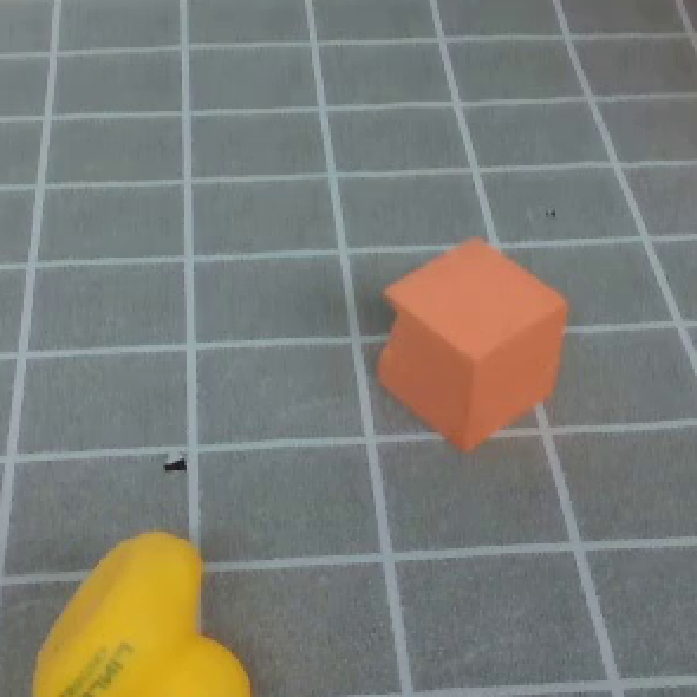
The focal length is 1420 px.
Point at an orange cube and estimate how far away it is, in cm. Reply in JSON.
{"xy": [478, 331], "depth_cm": 38.3}
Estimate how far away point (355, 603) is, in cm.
35.9
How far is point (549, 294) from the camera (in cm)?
39.5
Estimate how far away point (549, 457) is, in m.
0.398
